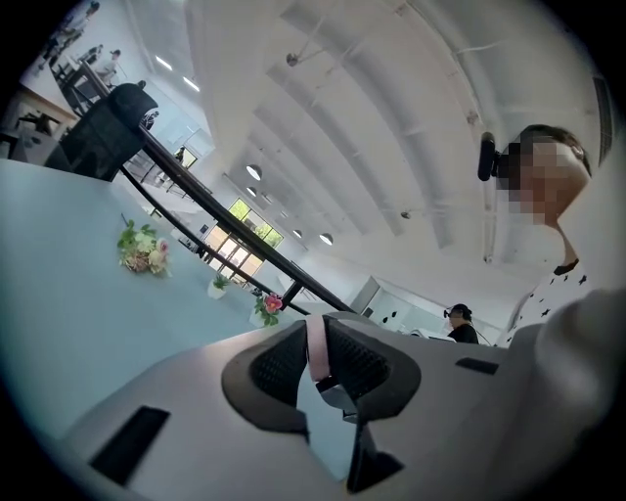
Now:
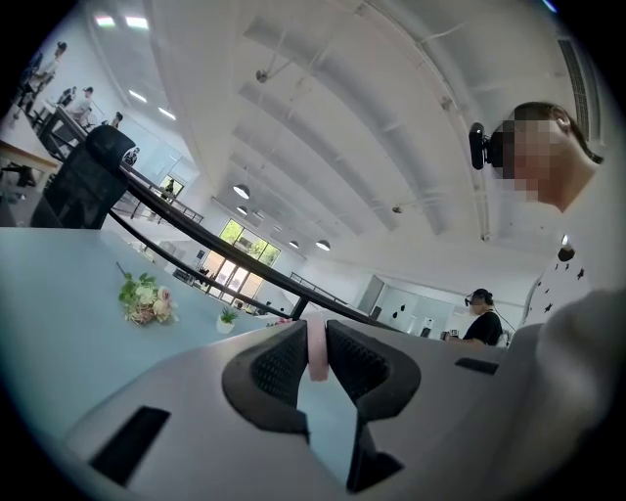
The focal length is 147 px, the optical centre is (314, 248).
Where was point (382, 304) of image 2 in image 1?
[375, 307]
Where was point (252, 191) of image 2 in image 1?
[265, 173]
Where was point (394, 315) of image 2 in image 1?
[384, 320]
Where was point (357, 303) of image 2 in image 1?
[350, 302]
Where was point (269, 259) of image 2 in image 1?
[271, 244]
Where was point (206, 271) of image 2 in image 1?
[208, 245]
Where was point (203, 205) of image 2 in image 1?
[214, 181]
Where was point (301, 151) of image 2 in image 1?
[320, 141]
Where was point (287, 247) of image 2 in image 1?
[290, 234]
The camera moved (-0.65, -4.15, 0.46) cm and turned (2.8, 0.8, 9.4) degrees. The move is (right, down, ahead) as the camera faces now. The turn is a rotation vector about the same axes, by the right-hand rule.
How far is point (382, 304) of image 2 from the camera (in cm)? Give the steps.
Match in image 1: (375, 307)
Lens distortion: too large to triangulate
Depth: about 518.6 cm
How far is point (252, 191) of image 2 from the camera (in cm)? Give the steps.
Match in image 1: (265, 173)
Lens distortion: too large to triangulate
Depth: about 577.0 cm
